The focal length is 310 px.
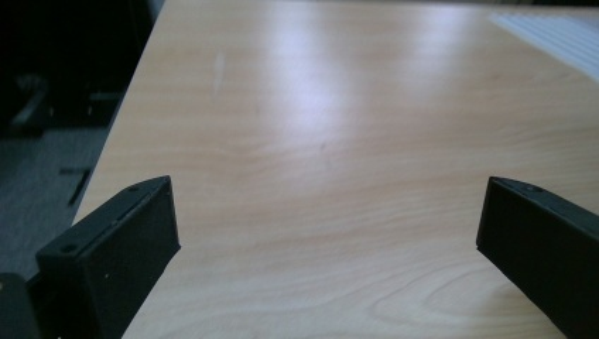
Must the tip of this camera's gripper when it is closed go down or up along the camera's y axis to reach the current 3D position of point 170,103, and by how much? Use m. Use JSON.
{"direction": "up", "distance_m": 0.060}

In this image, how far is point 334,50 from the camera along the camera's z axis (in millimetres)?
345

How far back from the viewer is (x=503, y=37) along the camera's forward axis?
42.5 centimetres

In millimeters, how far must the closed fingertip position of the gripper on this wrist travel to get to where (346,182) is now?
88

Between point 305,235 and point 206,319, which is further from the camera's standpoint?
point 305,235

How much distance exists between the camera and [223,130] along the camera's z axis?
0.743 feet

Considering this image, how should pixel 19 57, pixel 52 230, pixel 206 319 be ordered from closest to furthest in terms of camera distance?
pixel 206 319 → pixel 52 230 → pixel 19 57

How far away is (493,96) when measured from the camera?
300 mm

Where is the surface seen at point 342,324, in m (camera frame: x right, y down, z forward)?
(0.019, 0.070, 0.138)

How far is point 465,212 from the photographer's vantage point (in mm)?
191

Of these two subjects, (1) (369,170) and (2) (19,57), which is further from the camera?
(2) (19,57)

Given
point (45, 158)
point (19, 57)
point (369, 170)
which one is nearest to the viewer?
point (369, 170)

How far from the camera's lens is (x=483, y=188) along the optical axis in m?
0.207

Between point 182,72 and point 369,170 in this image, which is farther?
point 182,72

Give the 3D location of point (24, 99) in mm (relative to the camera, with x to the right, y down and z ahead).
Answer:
(-1123, -287, 1243)

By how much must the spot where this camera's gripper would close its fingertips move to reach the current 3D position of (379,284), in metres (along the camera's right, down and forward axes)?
(0.030, 0.050, 0.040)

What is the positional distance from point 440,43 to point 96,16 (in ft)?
3.873

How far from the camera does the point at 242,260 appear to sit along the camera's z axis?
0.511ft

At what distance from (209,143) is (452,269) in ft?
0.557

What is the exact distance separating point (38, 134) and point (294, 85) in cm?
134.4

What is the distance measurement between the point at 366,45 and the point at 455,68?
0.102 m

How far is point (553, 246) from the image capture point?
0.064 metres

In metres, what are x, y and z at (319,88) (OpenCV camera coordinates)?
(0.019, -0.075, 0.281)

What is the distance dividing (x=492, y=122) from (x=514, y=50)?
20.3cm

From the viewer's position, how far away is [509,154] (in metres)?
0.236

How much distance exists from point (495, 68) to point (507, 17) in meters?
0.219

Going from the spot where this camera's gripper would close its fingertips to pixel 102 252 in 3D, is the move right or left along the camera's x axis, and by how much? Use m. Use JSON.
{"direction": "left", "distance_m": 0.047}
